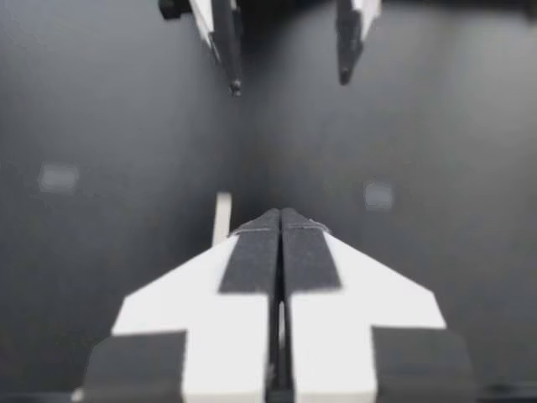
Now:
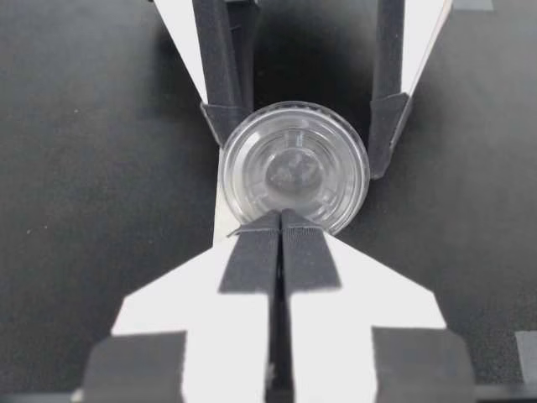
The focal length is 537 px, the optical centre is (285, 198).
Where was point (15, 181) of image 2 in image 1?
[67, 318]
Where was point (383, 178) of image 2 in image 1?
hidden
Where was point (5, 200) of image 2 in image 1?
[60, 331]
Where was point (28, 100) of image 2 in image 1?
[78, 262]
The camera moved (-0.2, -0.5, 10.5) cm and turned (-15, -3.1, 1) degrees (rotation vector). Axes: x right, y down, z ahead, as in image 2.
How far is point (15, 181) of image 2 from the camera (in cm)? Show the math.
In image 1: (67, 318)
Lens distortion: small
Corrected for the turn = (67, 318) rotated by (15, 3.1, -1) degrees = (106, 178)
Disparity in x = 106 - 15 = 91 px
Pixels from centre = 106 - 285 = -179 px
Depth = (focal length × move right - pixels from centre × move ahead) / disparity = (537 × (-0.2) - (-179) × 10.5) / 91 = (-107.4 - (-1879.5)) / 91 = 1772.1 / 91 = 19.5 cm
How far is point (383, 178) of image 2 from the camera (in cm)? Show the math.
In image 1: hidden, so can't triangulate
Depth ≈ 19.8 cm
